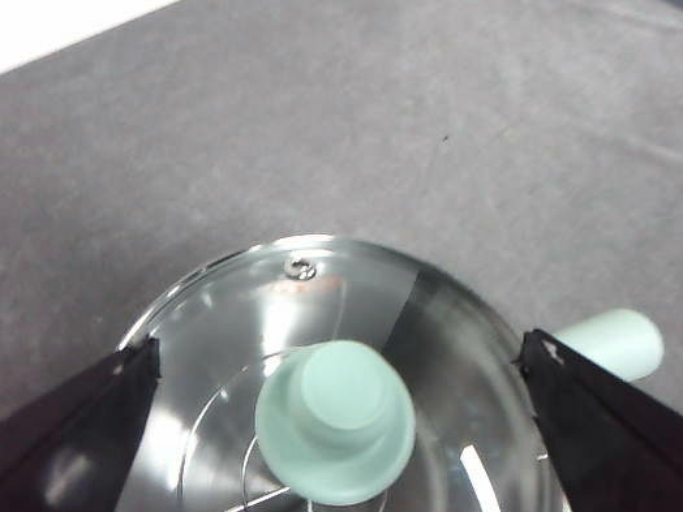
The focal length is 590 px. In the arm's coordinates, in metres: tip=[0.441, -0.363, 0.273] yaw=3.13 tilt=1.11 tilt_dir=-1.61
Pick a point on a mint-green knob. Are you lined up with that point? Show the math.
Mint-green knob: at (335, 421)
Where the gripper would land if lowered vertically: (332, 460)
Offset right in the picture ≈ 0.000 m
Offset up in the picture ≈ 0.006 m
Picture right, in the arm's axes = (cos(yaw), sin(yaw)) = (cos(3.13), sin(3.13)) = (-1.000, 0.012)
Picture up, in the arm's axes = (-sin(yaw), cos(yaw)) = (-0.012, -1.000)
Move = offset right · picture right + offset up · picture up = 0.000 · (-1.000, 0.012) + 0.006 · (-0.012, -1.000) = (0.000, -0.006) m
New position = tip + move = (0.441, -0.363) + (0.000, -0.006) = (0.441, -0.369) m
Length of the move = √(0.000² + (-0.006)²) = 0.006 m
Lined up (within 0.02 m)? 0.006 < 0.02, so yes
